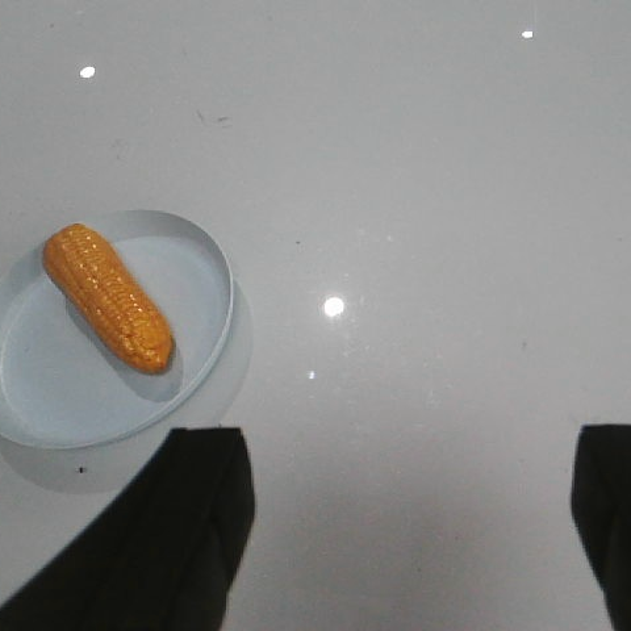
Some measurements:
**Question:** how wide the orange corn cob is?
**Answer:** 39 mm

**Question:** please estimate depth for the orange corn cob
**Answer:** 437 mm

